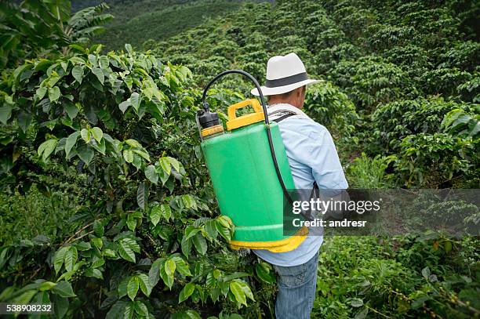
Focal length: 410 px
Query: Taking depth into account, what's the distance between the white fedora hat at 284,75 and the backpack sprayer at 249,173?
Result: Around 0.47 m
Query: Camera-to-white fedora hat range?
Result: Around 1.60 m
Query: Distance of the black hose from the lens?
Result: Around 1.34 m
